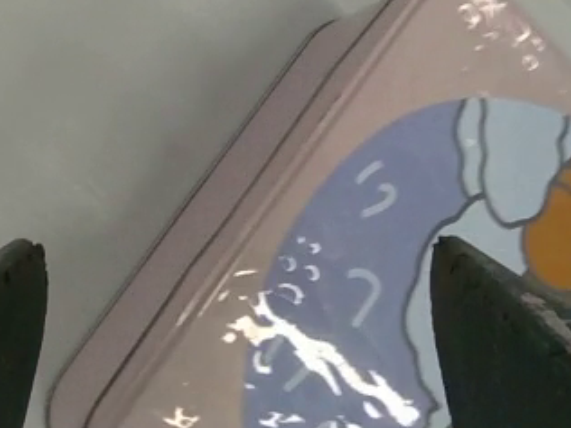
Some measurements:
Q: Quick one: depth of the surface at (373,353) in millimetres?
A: 216 millimeters
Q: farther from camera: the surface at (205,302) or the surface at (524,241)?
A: the surface at (524,241)
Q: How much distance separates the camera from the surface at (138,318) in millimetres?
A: 209 millimeters
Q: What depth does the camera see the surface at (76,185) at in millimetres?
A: 238 millimeters
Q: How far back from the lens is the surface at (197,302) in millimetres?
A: 193 millimeters
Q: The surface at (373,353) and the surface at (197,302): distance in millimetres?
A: 53 millimeters
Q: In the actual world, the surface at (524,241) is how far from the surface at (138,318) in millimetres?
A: 115 millimeters
